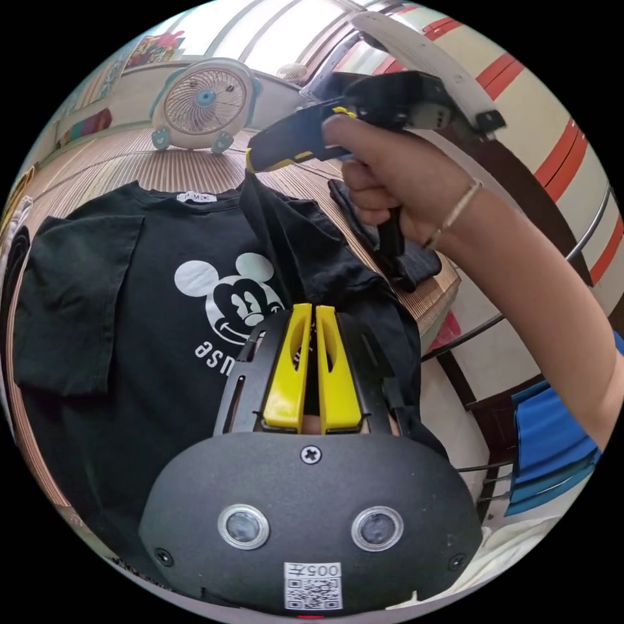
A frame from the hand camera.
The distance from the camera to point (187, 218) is 21 centimetres.
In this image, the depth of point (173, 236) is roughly 18 centimetres.
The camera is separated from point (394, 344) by 27 centimetres.
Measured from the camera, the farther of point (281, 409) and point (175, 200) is point (175, 200).
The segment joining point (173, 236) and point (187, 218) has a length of 5 centimetres.
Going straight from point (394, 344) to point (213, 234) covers 32 centimetres.
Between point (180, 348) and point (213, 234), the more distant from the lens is point (213, 234).
